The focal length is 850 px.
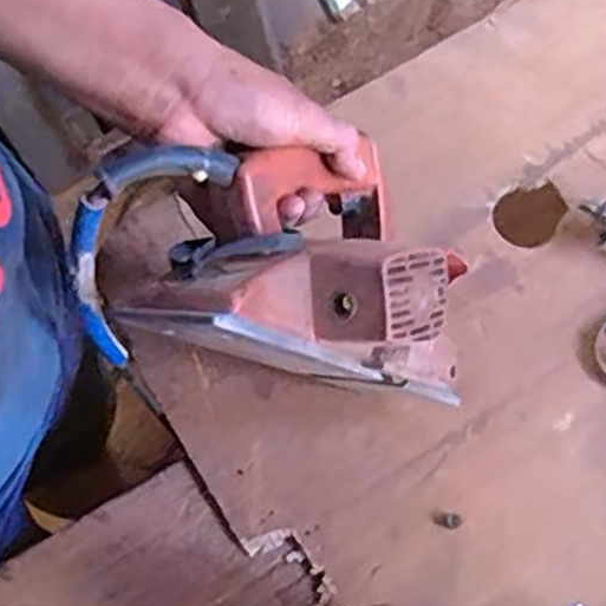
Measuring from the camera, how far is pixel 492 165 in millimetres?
753

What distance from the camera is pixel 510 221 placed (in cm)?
73.1

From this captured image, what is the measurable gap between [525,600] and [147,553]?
0.288 meters

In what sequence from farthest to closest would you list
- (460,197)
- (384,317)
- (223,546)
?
(460,197) > (223,546) > (384,317)

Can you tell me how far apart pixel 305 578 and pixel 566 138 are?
1.455 ft

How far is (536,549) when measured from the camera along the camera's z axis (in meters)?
0.637

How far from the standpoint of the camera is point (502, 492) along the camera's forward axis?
654 mm

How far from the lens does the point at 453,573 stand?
24.64 inches

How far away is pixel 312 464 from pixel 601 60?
1.497ft

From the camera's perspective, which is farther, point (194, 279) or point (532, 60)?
point (532, 60)

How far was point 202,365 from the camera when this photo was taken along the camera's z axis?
69.4 centimetres

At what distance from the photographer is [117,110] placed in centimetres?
46.6

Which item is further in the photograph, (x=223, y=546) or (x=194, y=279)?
(x=223, y=546)

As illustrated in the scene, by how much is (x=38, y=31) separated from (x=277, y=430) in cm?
35.4

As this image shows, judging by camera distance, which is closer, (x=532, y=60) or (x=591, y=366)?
(x=591, y=366)

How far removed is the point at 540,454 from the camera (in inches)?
26.27

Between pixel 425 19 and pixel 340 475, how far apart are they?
1.274 m

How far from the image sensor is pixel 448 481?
0.654 m

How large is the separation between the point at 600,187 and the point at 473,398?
22.2 cm

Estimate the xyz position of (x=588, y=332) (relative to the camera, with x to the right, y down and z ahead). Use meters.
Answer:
(0.230, 0.024, 0.689)

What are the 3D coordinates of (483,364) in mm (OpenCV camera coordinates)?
(146, 50, 686)

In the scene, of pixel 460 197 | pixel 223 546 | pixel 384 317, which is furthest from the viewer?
pixel 460 197

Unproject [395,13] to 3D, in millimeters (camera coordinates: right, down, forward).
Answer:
(181, -569, 1716)
